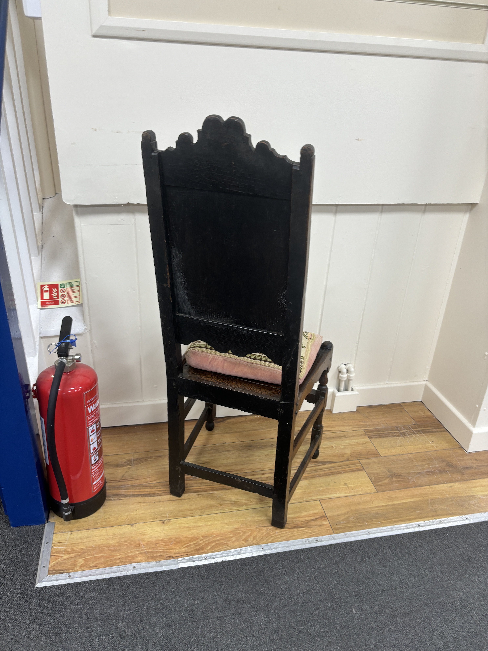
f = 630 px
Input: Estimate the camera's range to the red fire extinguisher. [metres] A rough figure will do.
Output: 1.8 meters
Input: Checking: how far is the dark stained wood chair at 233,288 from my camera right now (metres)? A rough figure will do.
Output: 1.6 meters
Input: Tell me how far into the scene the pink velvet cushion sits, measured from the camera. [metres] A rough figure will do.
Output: 1.8 meters
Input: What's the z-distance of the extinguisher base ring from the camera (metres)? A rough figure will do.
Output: 1.9 meters
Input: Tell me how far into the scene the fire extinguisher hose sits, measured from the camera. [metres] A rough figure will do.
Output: 1.8 meters
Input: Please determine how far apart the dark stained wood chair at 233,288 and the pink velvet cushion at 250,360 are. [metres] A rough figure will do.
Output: 0.3 meters
